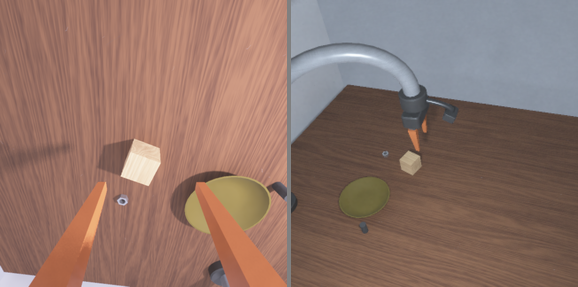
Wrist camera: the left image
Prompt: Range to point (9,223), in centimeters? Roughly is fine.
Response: About 39 centimeters.

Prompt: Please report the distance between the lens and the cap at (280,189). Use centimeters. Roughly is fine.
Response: About 27 centimeters.

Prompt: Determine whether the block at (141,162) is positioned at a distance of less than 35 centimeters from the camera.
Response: Yes.

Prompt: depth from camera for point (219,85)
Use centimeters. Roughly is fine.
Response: About 22 centimeters.

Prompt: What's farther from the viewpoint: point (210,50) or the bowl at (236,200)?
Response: The bowl at (236,200).

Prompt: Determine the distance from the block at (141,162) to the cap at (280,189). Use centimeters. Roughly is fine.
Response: About 25 centimeters.

